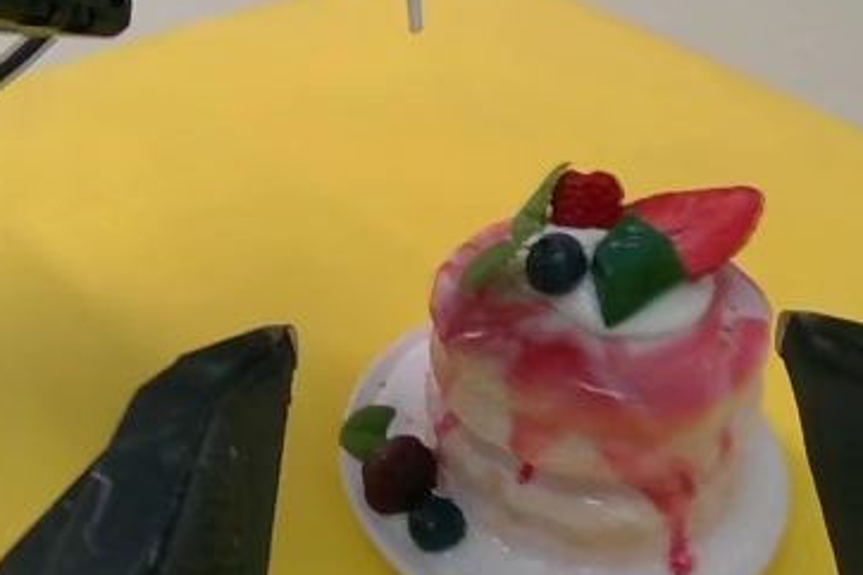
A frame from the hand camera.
To push the cake aside, should the gripper travel along the left or right part of the frame?
[A] right
[B] left
=> A
As a diptych made by cutting this image in two, which panel shows the cake, right or left?
[A] left
[B] right
=> B
